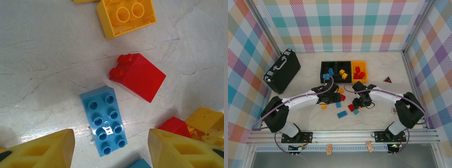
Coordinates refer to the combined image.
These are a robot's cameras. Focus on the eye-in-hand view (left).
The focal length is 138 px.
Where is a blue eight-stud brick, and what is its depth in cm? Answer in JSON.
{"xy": [105, 120], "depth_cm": 13.2}
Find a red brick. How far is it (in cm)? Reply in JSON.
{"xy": [140, 77], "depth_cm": 12.4}
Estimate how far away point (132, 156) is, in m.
0.174
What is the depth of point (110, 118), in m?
0.131
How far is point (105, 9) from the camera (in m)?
0.112
